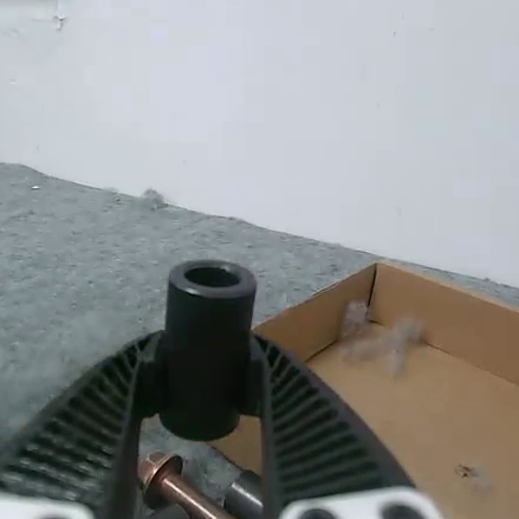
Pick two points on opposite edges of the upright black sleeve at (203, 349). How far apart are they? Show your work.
True size ≈ 1.9 cm
Edge pixels: (163, 346), (249, 353)
Size in the image = √((249 − 163)² + (353 − 346)²) = 86 px
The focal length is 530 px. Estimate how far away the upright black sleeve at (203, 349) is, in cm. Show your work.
Distance = focal length × true size ÷ size in the image = 530 × 1.9 ÷ 86 = 11.7 cm
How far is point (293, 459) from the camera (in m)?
0.086
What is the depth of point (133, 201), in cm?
61.0
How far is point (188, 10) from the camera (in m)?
0.534
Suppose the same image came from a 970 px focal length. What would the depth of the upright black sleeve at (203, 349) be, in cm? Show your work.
Distance = focal length × true size ÷ size in the image = 970 × 1.9 ÷ 86 = 21.4 cm
